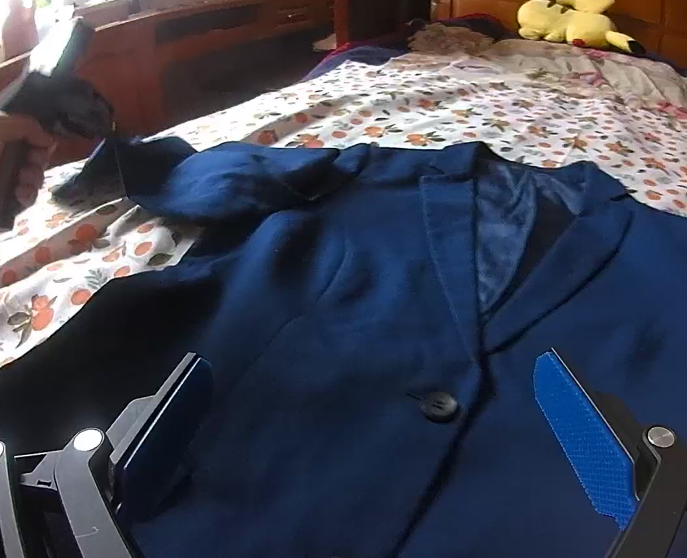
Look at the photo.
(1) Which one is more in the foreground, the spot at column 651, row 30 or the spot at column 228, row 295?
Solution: spot at column 228, row 295
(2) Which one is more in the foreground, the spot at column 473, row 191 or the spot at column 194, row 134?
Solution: spot at column 473, row 191
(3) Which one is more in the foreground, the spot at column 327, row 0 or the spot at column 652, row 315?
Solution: spot at column 652, row 315
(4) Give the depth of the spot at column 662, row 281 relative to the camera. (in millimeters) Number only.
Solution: 252
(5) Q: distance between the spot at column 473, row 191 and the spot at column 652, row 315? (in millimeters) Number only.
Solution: 234
